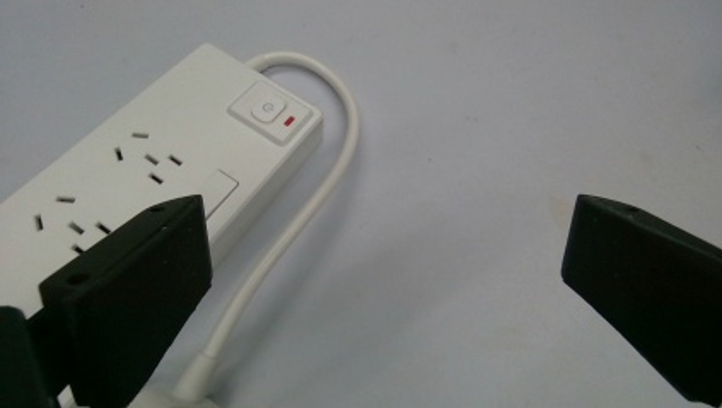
Ranking the surface at (611, 234) and the surface at (142, 118) by depth, the farther comes out as the surface at (142, 118).
Checking the white power strip at (161, 161) against the surface at (340, 72), the farther from the camera turns out to be the surface at (340, 72).
The distance from the surface at (340, 72) to the white power strip at (161, 161) is 12.8 centimetres.
The direct distance between the surface at (142, 118) and the surface at (610, 313) works out to 21.0 centimetres.
